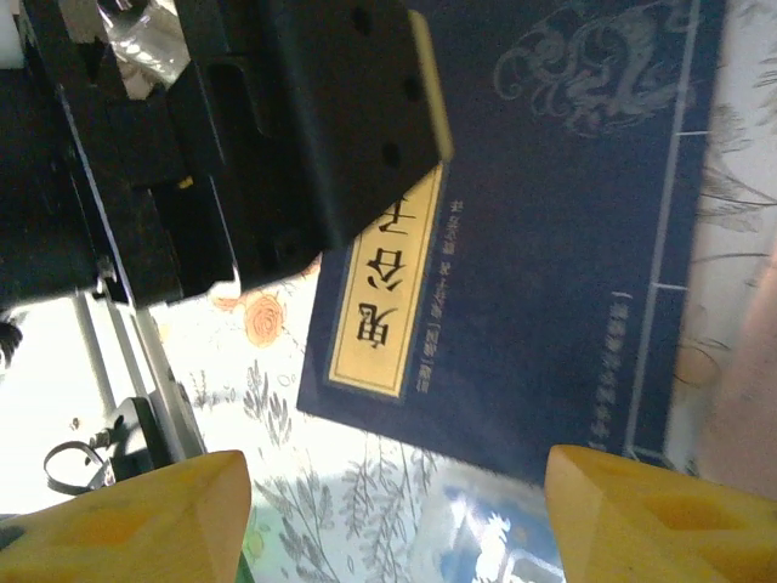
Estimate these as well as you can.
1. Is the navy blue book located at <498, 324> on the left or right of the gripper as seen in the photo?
right
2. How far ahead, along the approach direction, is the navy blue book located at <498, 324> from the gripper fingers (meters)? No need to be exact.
0.07 m
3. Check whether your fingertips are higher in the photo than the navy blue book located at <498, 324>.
no
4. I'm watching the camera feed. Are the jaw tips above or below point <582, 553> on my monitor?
above
